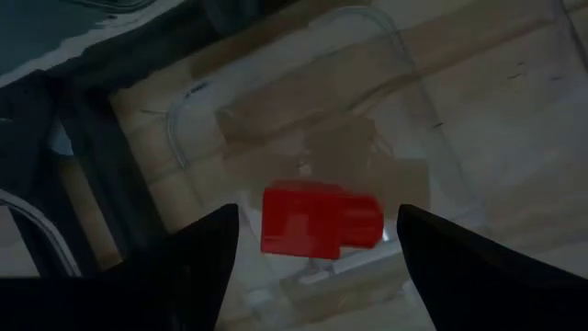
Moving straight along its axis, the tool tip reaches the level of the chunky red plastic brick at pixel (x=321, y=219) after 29 millimetres.
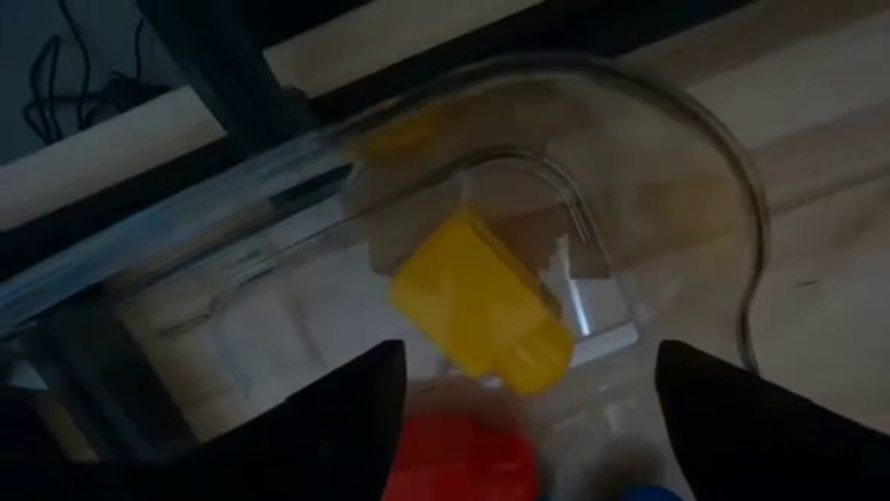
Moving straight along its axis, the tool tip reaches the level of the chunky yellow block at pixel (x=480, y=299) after 31 millimetres.
